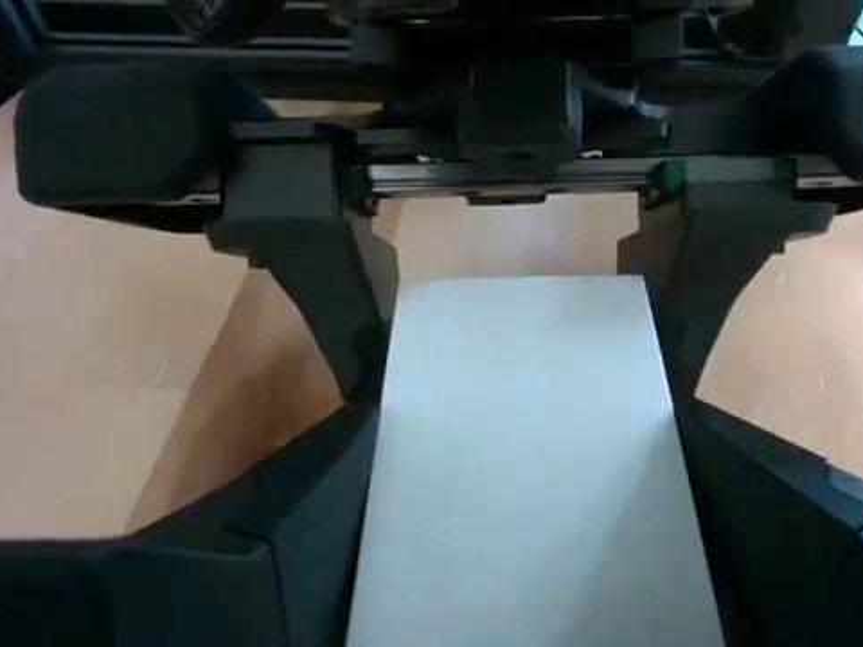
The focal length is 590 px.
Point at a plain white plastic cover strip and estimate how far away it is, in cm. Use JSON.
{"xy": [533, 549], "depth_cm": 8.6}
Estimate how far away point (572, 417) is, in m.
0.101
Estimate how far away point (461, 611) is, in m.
0.081
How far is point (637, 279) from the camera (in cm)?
12.1
